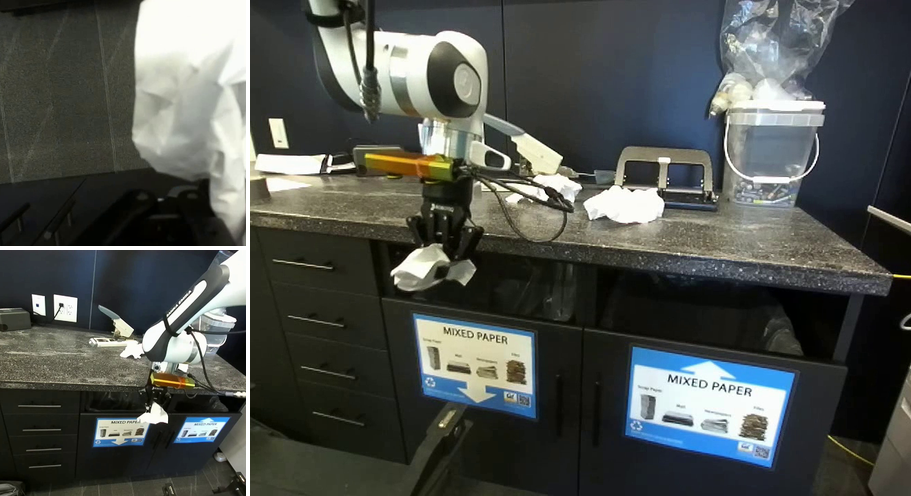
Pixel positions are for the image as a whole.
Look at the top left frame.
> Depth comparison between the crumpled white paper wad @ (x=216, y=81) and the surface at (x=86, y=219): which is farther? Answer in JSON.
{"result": "surface at (x=86, y=219)"}
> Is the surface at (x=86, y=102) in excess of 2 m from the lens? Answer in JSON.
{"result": false}
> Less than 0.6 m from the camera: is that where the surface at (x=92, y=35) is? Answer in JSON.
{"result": false}
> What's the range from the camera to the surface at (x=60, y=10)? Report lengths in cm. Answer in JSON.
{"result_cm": 97.4}
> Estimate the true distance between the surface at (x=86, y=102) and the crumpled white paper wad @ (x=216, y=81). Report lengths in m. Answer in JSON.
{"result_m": 0.881}
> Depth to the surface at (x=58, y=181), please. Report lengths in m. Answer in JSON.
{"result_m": 0.872}
